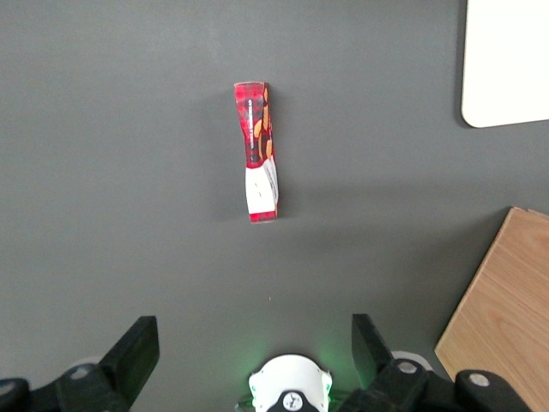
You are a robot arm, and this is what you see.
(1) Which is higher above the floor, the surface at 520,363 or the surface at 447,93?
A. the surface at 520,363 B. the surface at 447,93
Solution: A
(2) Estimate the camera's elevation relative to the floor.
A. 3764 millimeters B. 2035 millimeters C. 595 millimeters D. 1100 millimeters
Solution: C
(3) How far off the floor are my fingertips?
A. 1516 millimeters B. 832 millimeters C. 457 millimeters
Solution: C
